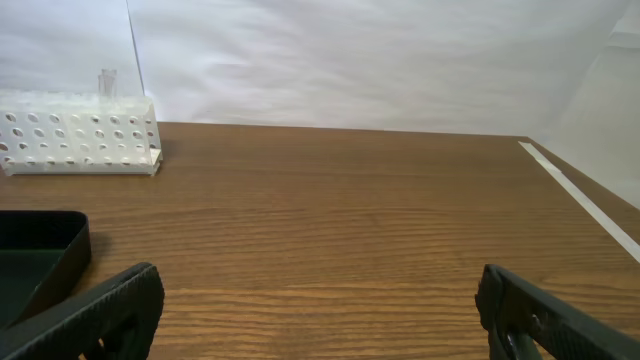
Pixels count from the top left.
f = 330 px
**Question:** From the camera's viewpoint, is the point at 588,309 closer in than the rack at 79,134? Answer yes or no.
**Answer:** Yes

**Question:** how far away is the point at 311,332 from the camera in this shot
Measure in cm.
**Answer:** Approximately 27.4cm

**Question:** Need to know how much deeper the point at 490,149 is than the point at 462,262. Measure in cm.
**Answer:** Approximately 27.5cm

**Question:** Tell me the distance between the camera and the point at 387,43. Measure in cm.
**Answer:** Approximately 56.5cm

